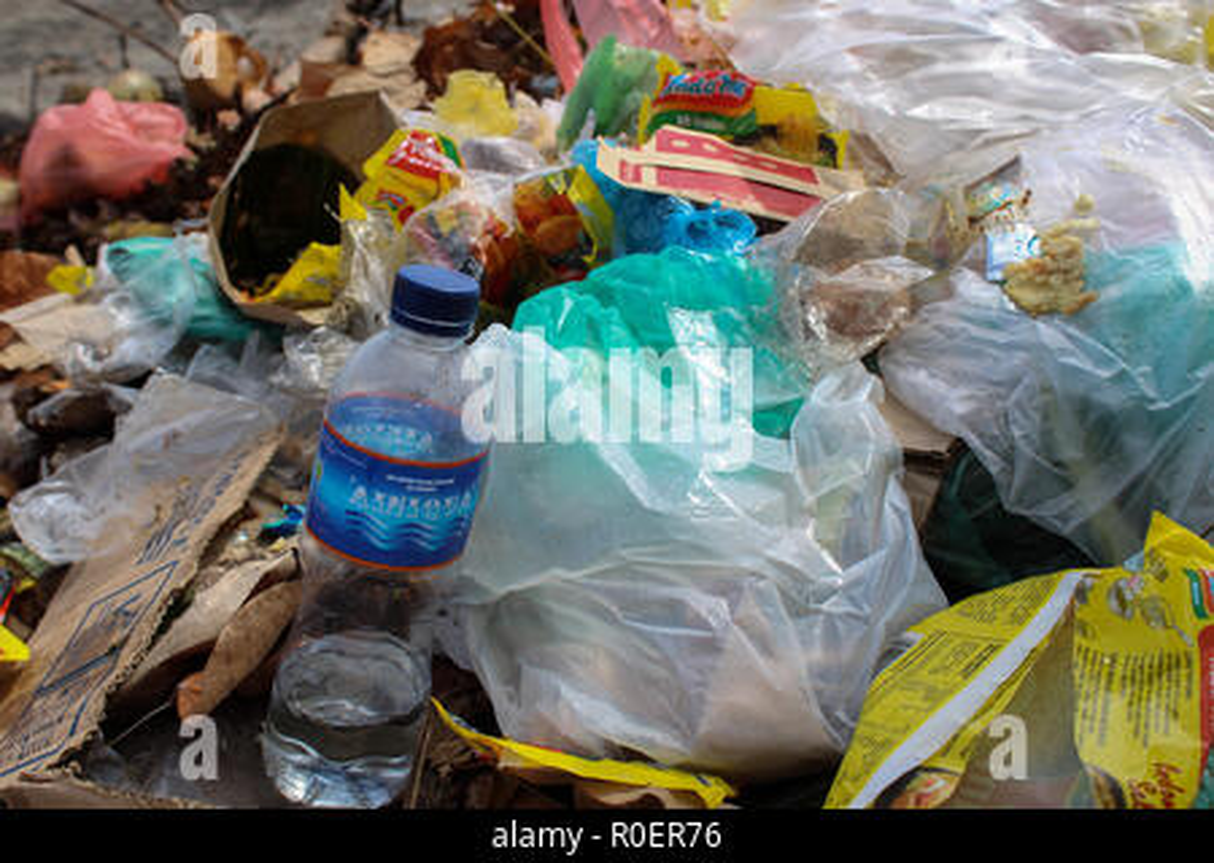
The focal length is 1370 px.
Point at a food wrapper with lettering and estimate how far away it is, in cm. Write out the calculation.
Position in the image: (743, 114)
Endpoints: (654, 93), (845, 141)
Apparent span = √((845 − 654)² + (141 − 93)²) = 197 px
Physical span ≈ 10.2 cm
Distance from the camera = focal length × physical span / apparent span = 1370 × 10.2 / 197 = 70.9 cm
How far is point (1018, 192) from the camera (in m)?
0.642
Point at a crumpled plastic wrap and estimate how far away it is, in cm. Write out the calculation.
Position in the image: (689, 586)
Endpoints: (457, 608), (926, 570)
Apparent span = √((926 − 457)² + (608 − 570)²) = 471 px
Physical span ≈ 17.8 cm
Distance from the camera = focal length × physical span / apparent span = 1370 × 17.8 / 471 = 51.8 cm
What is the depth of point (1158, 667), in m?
0.444
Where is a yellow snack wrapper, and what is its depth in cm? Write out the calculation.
Position in the image: (589, 764)
Endpoints: (443, 724), (735, 794)
Apparent span = √((735 − 443)² + (794 − 724)²) = 300 px
Physical span ≈ 10.5 cm
Distance from the camera = focal length × physical span / apparent span = 1370 × 10.5 / 300 = 48.0 cm
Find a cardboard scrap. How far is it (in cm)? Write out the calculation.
Position in the image: (724, 173)
Endpoints: (600, 155), (861, 187)
Apparent span = √((861 − 600)² + (187 − 155)²) = 263 px
Physical span ≈ 12.9 cm
Distance from the camera = focal length × physical span / apparent span = 1370 × 12.9 / 263 = 67.2 cm
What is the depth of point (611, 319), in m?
0.577
